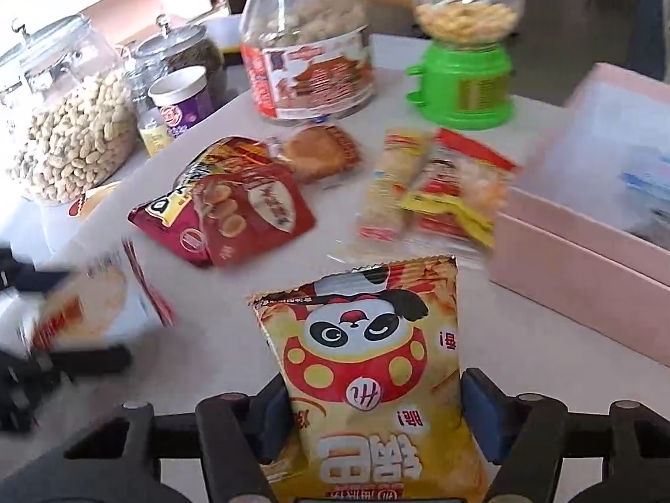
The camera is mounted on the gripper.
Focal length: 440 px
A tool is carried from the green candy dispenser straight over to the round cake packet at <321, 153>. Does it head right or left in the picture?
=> Left
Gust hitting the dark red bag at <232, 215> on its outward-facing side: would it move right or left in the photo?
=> Right
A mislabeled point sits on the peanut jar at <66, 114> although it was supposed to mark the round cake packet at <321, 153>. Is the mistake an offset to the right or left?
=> Left
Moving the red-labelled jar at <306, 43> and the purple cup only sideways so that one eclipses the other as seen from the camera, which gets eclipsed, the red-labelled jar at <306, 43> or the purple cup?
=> The purple cup
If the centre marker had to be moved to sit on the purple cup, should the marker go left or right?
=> Left
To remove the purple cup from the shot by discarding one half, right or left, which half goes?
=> Left
